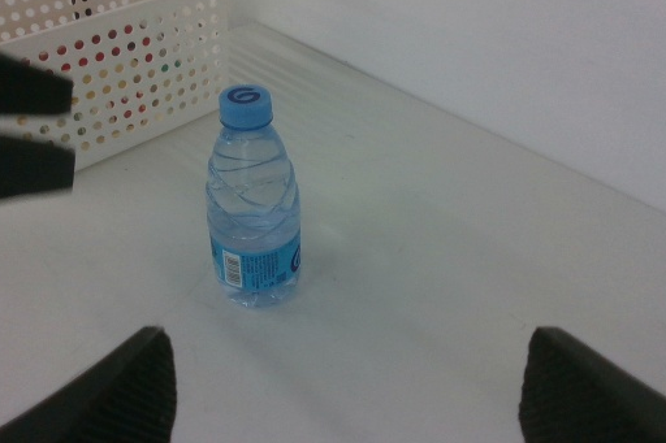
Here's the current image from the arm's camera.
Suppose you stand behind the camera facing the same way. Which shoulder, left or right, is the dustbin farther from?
Right
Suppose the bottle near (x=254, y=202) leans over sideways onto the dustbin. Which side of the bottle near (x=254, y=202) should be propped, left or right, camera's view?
Left
